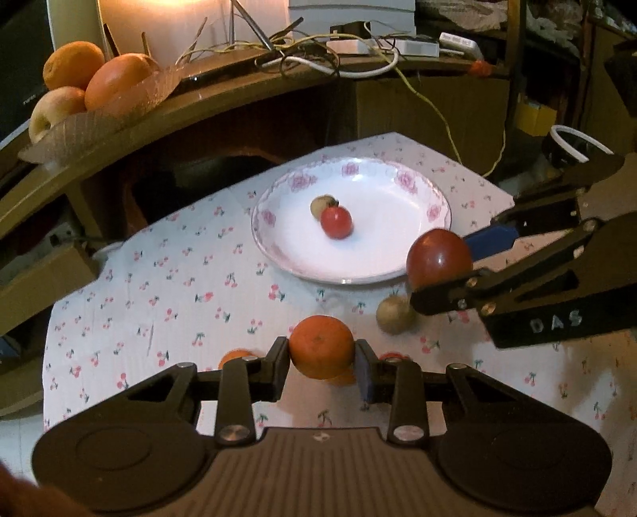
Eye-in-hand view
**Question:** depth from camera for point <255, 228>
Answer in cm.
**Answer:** About 25.6cm

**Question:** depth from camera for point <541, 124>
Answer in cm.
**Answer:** About 74.6cm

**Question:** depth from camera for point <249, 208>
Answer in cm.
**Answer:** About 33.4cm

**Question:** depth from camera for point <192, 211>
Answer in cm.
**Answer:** About 34.4cm

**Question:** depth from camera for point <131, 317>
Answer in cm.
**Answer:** About 24.2cm

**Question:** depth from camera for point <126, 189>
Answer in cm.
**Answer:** About 33.0cm

